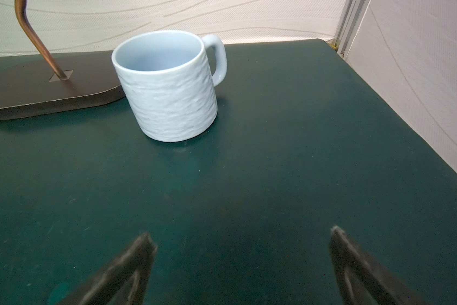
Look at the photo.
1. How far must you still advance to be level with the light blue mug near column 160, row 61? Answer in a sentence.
The along-axis distance from the fingertips to the light blue mug near column 160, row 61 works out to 18.1 cm.
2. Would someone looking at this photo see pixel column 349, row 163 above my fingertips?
Yes.
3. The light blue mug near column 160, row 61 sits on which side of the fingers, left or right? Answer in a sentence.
To center on the light blue mug near column 160, row 61, the arm must translate left.
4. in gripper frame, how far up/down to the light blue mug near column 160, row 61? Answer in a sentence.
The up/down offset of the light blue mug near column 160, row 61 from the tool axis, in the gripper frame, is 6.6 cm up.
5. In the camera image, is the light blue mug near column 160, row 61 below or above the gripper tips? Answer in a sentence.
In the camera image, the light blue mug near column 160, row 61 is above the gripper tips.
